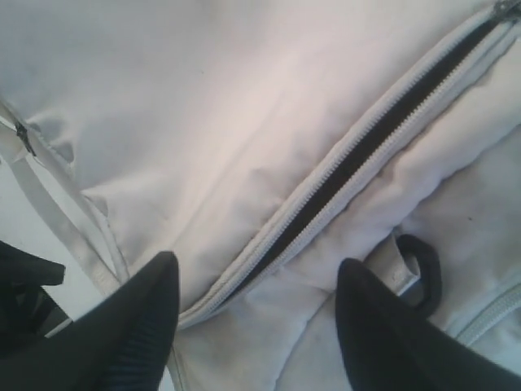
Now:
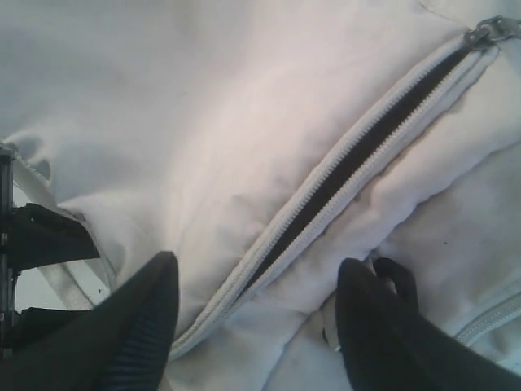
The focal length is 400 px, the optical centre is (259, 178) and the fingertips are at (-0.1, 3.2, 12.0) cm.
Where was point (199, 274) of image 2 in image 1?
[214, 245]
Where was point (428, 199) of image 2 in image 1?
[453, 174]
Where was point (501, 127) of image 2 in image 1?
out of view
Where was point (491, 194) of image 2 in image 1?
[517, 168]
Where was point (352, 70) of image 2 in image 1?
[377, 43]
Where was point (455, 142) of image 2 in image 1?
[482, 115]
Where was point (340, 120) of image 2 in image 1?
[366, 93]
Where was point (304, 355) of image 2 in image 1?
[326, 332]
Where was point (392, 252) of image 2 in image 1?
[416, 228]
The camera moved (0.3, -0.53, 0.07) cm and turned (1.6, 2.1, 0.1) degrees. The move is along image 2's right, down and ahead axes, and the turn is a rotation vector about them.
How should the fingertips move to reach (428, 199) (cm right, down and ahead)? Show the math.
In image 1: (453, 174)
Lens distortion: small
With the camera's turn undone = (453, 174) rotated by (-1.6, -2.1, -0.1) degrees = (435, 185)
Parallax in y = 185 - 199 = -14 px
Pixels from centre = 185 - 178 = 7 px
Depth = (focal length * move down - pixels from centre * move ahead) / parallax = (400 * (-0.53) - 7 * 0.07) / (-14) = (-212 - 0.49) / (-14) = -212.49 / (-14) = 15.2 cm
Right of the camera = (x - centre x) * depth / focal length = (428 - 259) * 15.2 / 400 = 6.4 cm
Down from the camera = (y - centre y) * depth / focal length = (199 - 178) * 15.2 / 400 = 0.8 cm
From the fingertips = (right, down, depth) - fingertips = (6.4, 0.8, 15.2) - (-0.1, 3.2, 12.0) = (6.5, -2.4, 3.2) cm
Between the fingers? no
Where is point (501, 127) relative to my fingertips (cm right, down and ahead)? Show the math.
In image 1: out of view, so can't triangulate
Depth by eye: about 13.5 cm
Right of the camera: about 8.0 cm
Down from the camera: about -1.7 cm
From the fingertips = (right, down, depth) - fingertips = (8.0, -1.7, 13.5) - (-0.1, 3.2, 12.0) = (8.1, -4.9, 1.5) cm
Between the fingers? no
